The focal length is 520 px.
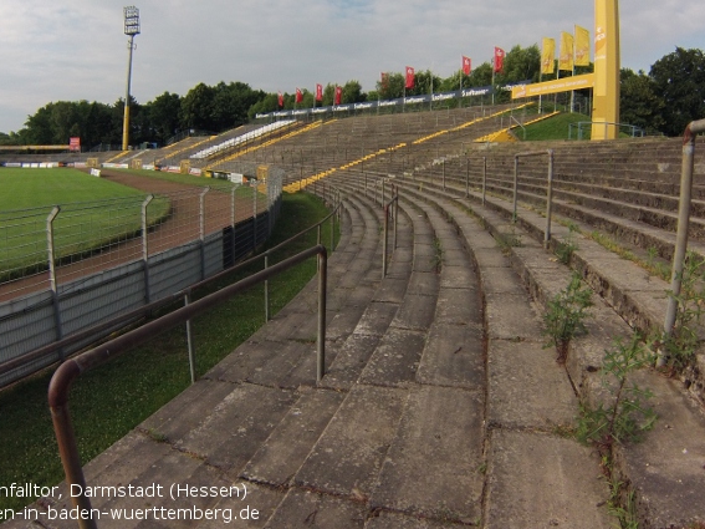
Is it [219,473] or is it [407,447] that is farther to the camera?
[219,473]

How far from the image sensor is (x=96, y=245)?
7.47m

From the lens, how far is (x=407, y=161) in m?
25.8

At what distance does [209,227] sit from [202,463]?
26.1 ft

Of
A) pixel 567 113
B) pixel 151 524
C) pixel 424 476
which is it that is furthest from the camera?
pixel 567 113

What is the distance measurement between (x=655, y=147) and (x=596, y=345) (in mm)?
10023

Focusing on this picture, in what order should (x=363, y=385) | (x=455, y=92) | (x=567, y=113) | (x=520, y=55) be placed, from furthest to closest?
(x=520, y=55), (x=455, y=92), (x=567, y=113), (x=363, y=385)

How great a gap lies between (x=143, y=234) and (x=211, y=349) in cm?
235

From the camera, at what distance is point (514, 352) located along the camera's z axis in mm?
2995

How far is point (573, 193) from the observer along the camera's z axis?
8079 mm

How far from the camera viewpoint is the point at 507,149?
64.1 feet

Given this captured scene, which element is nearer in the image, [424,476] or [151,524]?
[424,476]

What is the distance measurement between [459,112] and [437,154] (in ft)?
65.8

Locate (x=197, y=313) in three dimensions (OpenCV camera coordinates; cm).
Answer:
(-65, 20, 220)

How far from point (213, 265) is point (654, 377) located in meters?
8.55

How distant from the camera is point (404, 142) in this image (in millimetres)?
34367

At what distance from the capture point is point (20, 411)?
4965mm

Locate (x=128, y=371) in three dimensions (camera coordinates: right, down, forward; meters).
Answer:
(-2.38, 1.14, 5.63)

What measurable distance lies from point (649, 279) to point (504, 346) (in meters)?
1.19

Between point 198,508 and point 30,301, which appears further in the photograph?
point 30,301

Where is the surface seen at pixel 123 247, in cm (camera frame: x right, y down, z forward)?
(-331, -25, 767)

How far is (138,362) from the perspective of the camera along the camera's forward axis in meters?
5.87

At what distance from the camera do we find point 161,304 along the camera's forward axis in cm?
240
